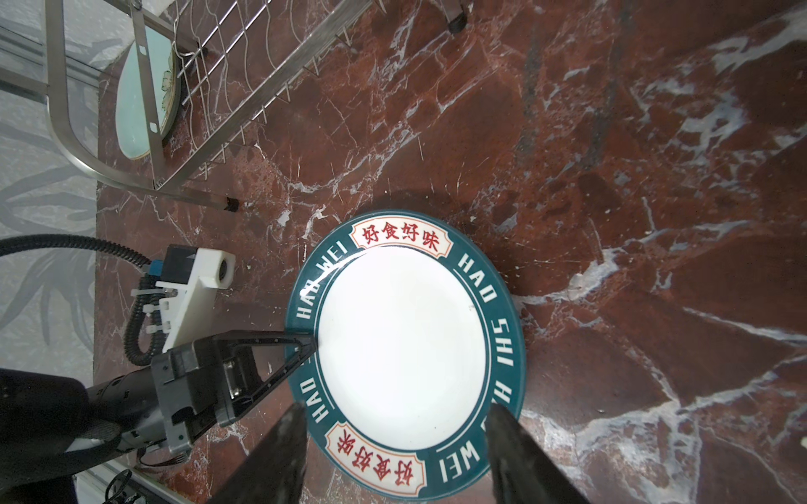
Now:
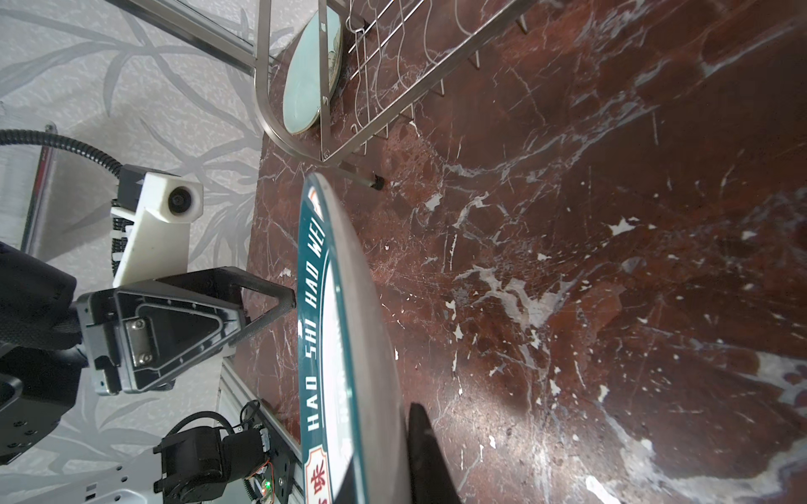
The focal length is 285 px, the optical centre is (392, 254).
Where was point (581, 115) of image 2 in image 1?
[378, 139]
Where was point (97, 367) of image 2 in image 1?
moved
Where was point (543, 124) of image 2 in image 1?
[356, 146]
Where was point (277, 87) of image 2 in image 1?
[108, 105]
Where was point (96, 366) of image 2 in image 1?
moved
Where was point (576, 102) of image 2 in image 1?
[374, 128]
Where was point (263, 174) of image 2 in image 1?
[102, 206]
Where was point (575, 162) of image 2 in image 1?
[379, 176]
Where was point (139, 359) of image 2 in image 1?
moved
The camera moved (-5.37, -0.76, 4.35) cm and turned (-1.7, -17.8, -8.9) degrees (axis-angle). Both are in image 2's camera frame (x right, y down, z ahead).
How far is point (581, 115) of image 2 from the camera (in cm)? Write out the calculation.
In image 1: (378, 139)
Lens distortion: small, but non-square pixels can throw off triangulation
Depth by eye ~ 20.7 cm
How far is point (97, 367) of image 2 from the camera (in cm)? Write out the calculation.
In image 1: it moved, so can't triangulate
Depth by eye ~ 18.2 cm
